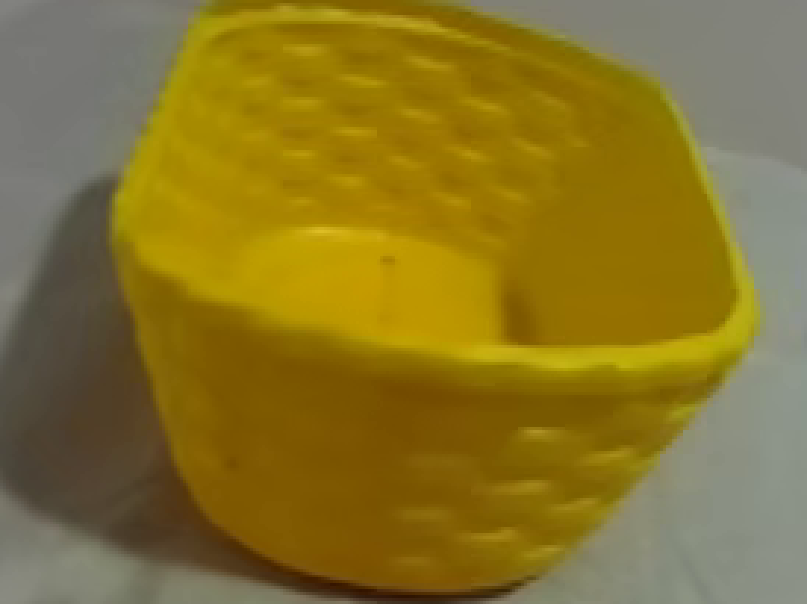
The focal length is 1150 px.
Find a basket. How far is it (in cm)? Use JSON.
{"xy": [440, 284], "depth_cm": 49.6}
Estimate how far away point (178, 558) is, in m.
0.352
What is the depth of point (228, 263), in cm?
45.1
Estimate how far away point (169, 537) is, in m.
0.356
